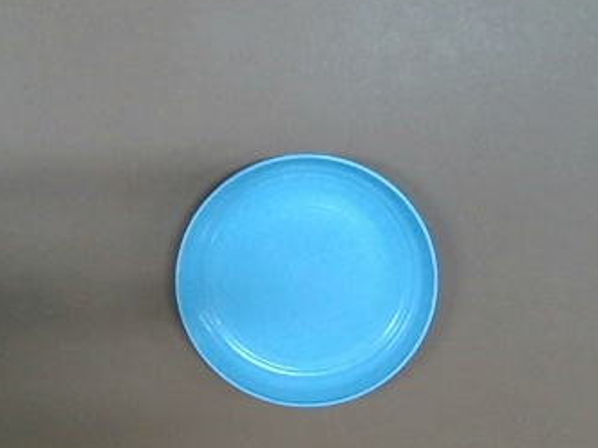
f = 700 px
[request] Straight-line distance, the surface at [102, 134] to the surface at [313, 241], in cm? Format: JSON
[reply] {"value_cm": 18.1}
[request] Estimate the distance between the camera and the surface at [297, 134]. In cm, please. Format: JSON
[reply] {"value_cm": 53.0}
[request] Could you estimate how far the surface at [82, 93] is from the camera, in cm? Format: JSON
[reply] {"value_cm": 52.5}
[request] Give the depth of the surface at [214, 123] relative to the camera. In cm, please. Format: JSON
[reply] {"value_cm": 52.9}
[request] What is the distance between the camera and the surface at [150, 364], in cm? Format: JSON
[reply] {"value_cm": 56.6}
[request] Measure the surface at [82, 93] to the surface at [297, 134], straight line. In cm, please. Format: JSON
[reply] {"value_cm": 16.5}
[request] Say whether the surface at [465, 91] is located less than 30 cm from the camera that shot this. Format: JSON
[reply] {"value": false}
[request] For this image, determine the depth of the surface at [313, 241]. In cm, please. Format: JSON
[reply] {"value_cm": 54.2}
